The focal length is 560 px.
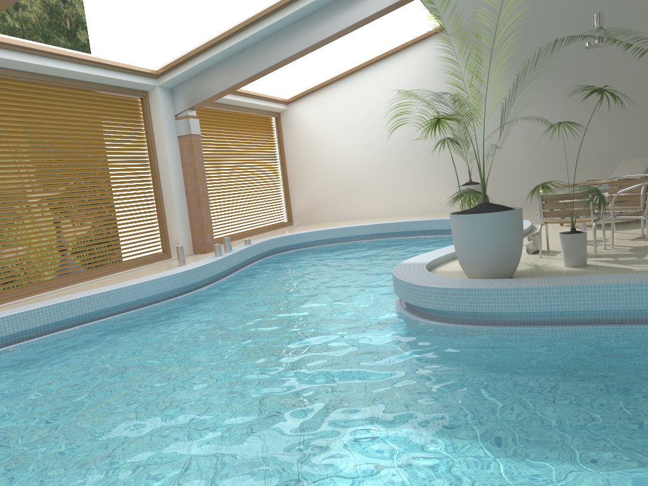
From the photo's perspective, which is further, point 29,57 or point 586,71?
point 586,71

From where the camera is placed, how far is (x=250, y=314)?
6107 mm

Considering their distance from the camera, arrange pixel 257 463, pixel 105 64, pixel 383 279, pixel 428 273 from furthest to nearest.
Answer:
pixel 105 64
pixel 383 279
pixel 428 273
pixel 257 463

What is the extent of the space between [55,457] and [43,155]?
6.20 m

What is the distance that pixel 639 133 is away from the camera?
11.9 meters

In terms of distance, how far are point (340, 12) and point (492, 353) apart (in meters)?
6.64

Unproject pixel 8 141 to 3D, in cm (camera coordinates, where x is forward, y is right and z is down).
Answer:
(755, -425, -137)

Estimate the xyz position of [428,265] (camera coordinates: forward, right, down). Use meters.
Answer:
(6.09, 1.14, 0.24)

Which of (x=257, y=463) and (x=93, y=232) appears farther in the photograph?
(x=93, y=232)

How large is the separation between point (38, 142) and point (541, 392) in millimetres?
7514

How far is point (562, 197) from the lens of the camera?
5945 millimetres

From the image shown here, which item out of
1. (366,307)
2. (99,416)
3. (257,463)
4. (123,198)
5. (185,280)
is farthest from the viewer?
(123,198)

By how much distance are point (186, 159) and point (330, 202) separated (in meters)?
5.19

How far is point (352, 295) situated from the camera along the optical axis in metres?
6.47

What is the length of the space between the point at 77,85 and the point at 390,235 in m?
6.51

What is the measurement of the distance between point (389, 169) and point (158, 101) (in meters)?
6.16

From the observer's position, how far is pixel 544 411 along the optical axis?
9.81 feet

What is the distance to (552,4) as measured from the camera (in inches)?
479

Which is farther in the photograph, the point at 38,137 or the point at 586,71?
the point at 586,71

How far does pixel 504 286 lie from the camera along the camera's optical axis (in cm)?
453

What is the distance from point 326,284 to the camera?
7.36 m

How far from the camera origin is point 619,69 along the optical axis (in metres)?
11.9

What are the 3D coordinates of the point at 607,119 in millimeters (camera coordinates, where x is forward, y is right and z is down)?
(12086, 6099, -2664)
